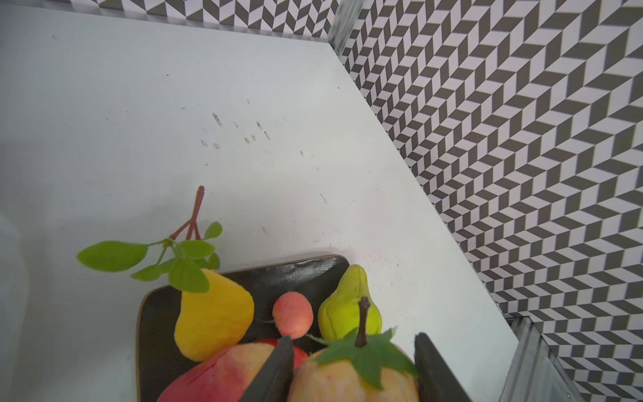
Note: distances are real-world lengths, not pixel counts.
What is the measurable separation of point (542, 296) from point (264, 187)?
530 millimetres

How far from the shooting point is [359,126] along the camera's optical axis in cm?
44.9

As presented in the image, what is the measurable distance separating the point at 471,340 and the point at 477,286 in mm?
99

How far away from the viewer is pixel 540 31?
1.053 ft

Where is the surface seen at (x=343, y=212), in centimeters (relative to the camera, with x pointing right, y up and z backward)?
(0.2, 0.5, -34.4)

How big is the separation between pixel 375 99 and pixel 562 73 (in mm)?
323

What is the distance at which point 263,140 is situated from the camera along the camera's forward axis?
12.84 inches

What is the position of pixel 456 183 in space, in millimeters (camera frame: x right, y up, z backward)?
(237, 65, -473)

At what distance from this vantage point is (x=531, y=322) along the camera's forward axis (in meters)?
0.454

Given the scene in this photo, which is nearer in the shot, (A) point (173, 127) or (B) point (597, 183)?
(A) point (173, 127)

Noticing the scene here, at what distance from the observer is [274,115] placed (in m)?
0.356

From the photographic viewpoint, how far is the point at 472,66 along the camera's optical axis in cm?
38.8

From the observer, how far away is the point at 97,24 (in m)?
0.281

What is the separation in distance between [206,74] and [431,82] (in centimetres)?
39.2

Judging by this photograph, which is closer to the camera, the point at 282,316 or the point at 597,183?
the point at 282,316

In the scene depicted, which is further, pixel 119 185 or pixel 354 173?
pixel 354 173

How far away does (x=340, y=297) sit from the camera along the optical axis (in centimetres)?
22.5

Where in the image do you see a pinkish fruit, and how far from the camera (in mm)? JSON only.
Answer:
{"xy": [347, 384], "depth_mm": 66}
